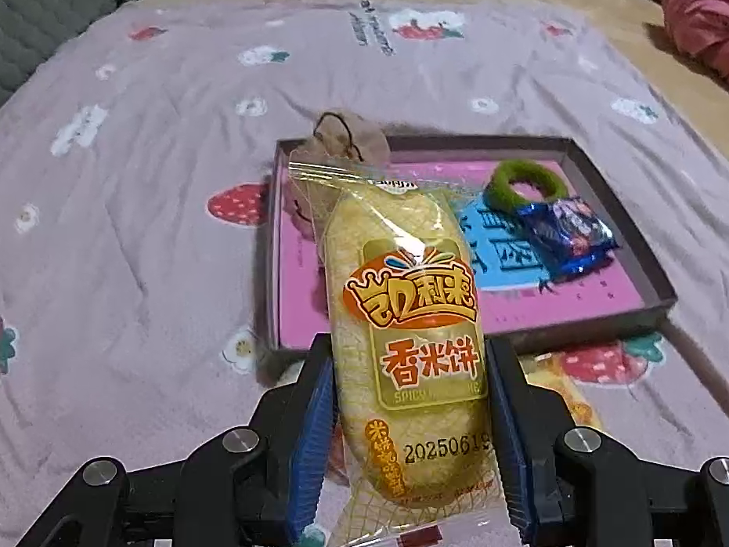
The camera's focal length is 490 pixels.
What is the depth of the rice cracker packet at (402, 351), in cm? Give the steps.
Actual span: about 3.5 cm
Edge pixels: (335, 358), (483, 343)
Apparent span = sqrt((483 - 335)^2 + (358 - 343)^2) = 149 px
Depth = focal length * actual span / apparent span = 490 * 3.5 / 149 = 11.5 cm
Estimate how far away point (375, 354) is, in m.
0.106
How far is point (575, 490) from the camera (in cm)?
7.0
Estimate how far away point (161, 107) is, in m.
0.496
